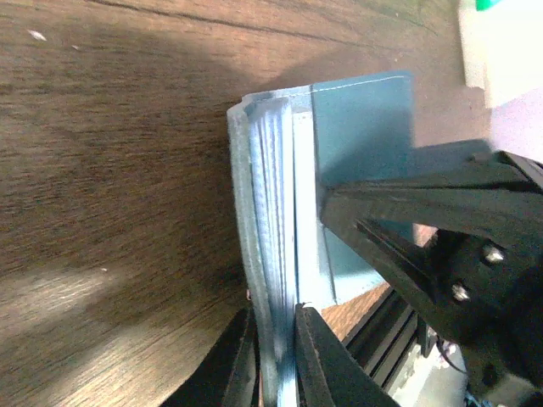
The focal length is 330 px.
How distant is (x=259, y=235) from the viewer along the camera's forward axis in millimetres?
86

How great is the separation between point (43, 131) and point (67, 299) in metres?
0.042

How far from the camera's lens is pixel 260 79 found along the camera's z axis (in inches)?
5.07

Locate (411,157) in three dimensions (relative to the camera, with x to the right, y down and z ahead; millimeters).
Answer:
(70, -25, 169)

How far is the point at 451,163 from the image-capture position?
0.571 ft

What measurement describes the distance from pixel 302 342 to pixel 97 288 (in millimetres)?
58

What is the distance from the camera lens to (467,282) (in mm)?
123

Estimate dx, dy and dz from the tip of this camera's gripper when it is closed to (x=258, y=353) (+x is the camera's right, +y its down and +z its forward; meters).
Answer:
(-0.005, 0.004, -0.008)

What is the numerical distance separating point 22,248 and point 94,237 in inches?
0.63

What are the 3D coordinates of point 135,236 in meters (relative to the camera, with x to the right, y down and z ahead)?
(-0.041, 0.009, 0.097)

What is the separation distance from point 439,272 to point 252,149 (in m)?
0.109

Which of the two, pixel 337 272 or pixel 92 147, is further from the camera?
pixel 337 272

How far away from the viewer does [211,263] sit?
121 mm

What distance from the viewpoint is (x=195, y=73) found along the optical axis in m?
0.106

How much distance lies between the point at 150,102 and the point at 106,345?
0.234 feet

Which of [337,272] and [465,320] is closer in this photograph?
[465,320]

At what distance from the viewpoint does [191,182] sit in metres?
0.110

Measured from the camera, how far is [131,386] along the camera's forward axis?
10.2cm

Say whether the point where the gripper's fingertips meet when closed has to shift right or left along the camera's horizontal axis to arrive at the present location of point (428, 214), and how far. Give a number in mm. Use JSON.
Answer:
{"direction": "right", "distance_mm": 55}

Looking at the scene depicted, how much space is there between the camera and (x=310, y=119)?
0.137m

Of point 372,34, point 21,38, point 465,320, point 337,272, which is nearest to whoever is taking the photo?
point 21,38

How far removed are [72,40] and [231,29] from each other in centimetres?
5.4

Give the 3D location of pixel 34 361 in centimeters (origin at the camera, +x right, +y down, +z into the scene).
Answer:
(-5.9, 3.8, 8.1)

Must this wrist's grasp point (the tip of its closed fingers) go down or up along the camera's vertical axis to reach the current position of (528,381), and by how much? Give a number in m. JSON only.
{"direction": "down", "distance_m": 0.023}

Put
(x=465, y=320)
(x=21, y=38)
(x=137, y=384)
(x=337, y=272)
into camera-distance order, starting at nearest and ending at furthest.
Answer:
(x=21, y=38) < (x=137, y=384) < (x=465, y=320) < (x=337, y=272)

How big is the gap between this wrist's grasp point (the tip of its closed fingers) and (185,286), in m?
0.037

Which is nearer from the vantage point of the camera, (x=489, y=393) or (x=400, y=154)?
(x=489, y=393)
